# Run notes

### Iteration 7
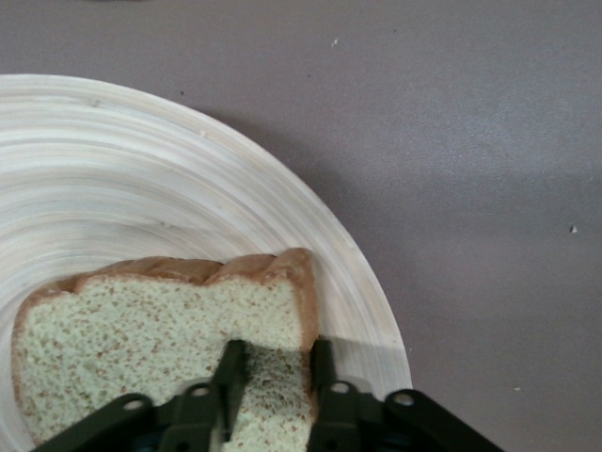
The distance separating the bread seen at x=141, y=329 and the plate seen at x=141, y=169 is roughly 2.6 inches.

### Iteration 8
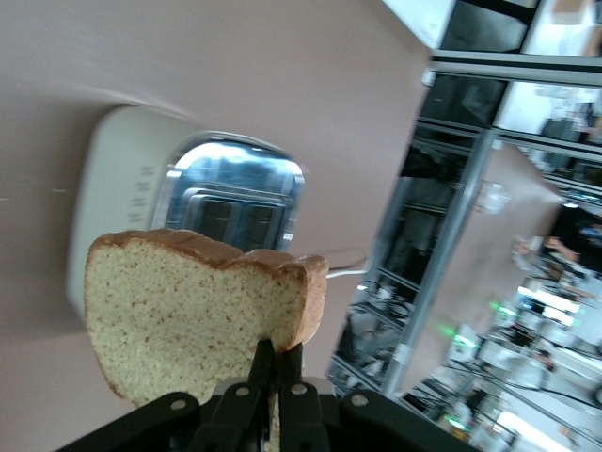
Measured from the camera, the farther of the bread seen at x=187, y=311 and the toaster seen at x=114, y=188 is the toaster.
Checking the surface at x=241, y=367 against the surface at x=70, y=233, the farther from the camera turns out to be the surface at x=70, y=233.
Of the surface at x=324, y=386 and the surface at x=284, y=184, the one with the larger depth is the surface at x=284, y=184.

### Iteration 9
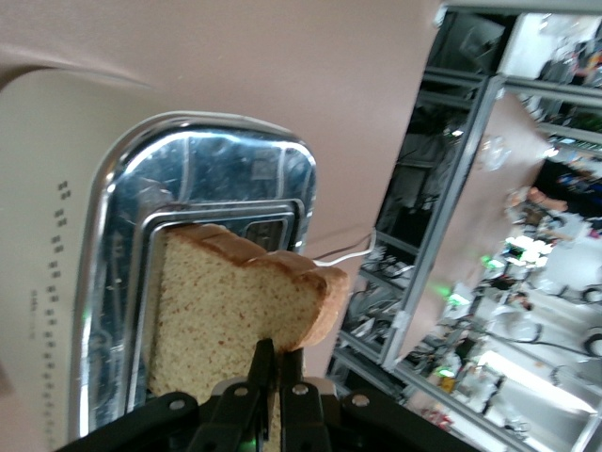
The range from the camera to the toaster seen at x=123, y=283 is 6.4 inches.
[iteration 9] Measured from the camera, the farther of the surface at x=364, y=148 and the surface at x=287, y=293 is the surface at x=364, y=148.
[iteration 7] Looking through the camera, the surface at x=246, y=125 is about 6.8 inches away.
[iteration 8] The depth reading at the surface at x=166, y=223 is 10.9 inches.
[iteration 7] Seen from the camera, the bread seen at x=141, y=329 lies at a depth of 5.9 inches.
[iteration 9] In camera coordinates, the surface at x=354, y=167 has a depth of 24.9 inches.
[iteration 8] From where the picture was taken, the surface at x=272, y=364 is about 5.6 inches away.
